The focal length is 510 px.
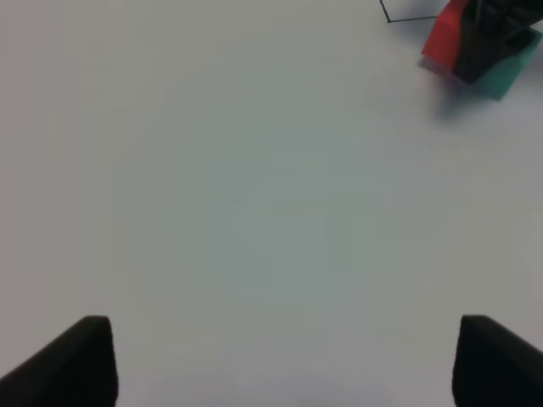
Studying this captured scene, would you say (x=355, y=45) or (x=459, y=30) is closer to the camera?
(x=459, y=30)

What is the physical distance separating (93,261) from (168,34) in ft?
0.770

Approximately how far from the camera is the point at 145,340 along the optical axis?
325 mm

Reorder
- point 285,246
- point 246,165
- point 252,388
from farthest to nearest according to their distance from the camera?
point 246,165, point 285,246, point 252,388

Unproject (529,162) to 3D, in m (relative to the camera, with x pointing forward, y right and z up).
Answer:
(0.394, 0.195, 0.030)

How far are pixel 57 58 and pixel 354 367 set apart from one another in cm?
36.5

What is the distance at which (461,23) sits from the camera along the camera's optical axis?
15.28 inches

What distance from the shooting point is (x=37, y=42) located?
47.8 cm

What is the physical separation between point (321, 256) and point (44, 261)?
7.49 inches

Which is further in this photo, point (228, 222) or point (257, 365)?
point (228, 222)

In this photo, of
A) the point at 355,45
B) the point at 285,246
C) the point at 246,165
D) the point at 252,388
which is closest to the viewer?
the point at 252,388

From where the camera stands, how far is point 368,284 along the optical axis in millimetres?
343

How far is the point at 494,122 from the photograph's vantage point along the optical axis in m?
0.417

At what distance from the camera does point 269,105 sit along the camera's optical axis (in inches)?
17.00

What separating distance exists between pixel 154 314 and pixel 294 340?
0.300 feet

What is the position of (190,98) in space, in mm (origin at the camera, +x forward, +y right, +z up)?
(437, -68, 87)

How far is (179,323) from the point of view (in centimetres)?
33.0

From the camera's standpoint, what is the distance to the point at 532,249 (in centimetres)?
35.4

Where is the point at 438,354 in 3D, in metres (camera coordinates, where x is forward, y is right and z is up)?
(0.317, 0.102, -0.093)

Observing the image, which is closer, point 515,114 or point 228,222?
point 228,222

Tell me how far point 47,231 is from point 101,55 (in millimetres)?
181

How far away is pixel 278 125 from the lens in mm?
420

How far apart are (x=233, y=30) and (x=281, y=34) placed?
1.76 inches
